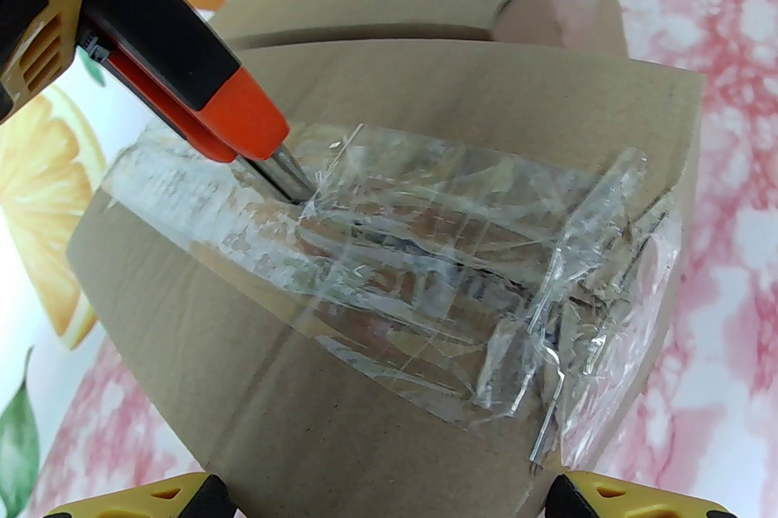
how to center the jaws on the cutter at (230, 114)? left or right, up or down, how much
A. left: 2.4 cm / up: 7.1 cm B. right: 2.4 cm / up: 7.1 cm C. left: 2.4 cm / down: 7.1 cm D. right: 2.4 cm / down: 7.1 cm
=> A.
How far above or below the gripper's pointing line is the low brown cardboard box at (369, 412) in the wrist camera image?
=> Up: 2.0 cm.
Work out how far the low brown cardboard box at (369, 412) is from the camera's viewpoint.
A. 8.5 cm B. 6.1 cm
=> A.
